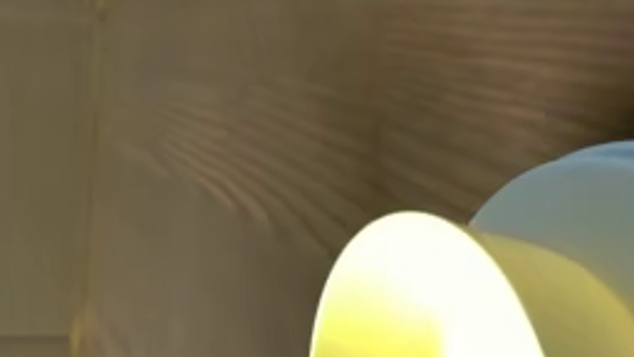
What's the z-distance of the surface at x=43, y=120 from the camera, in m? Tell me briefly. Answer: The z-distance from the camera to the surface at x=43, y=120 is 0.902 m.
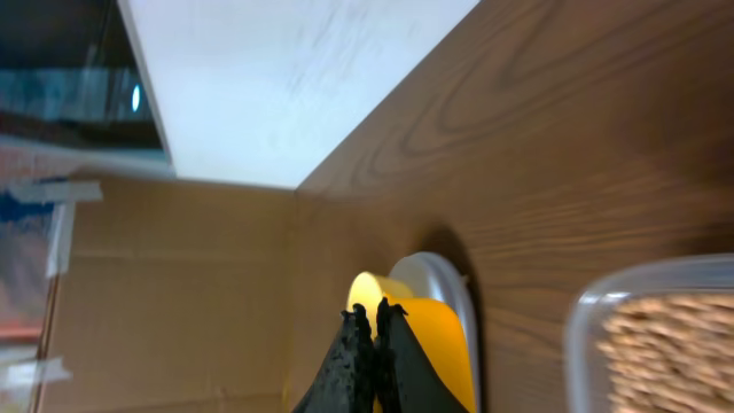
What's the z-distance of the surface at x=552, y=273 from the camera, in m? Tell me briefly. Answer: The z-distance from the camera to the surface at x=552, y=273 is 0.286 m.
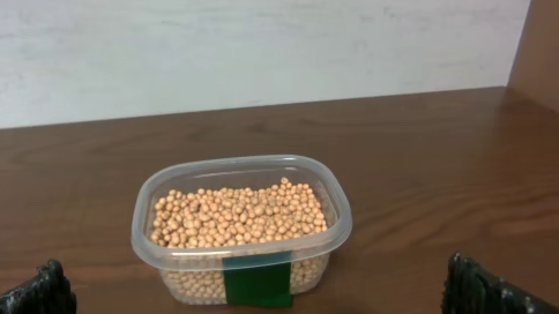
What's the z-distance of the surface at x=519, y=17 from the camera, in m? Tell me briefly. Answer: The z-distance from the camera to the surface at x=519, y=17 is 0.642 m.
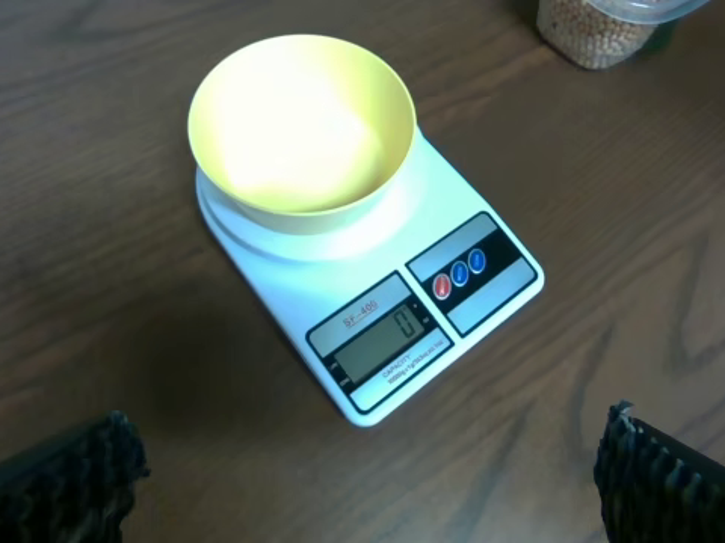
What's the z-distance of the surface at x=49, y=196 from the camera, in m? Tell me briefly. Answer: The z-distance from the camera to the surface at x=49, y=196 is 0.325 m.
